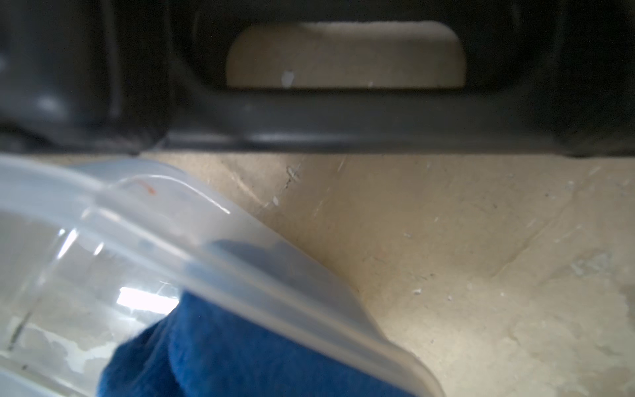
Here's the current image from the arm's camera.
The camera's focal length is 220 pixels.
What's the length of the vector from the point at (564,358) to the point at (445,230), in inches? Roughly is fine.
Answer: 4in
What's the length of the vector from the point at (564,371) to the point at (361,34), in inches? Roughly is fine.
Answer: 7in
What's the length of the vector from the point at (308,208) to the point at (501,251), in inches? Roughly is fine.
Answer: 4in
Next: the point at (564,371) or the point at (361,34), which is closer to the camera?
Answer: the point at (361,34)
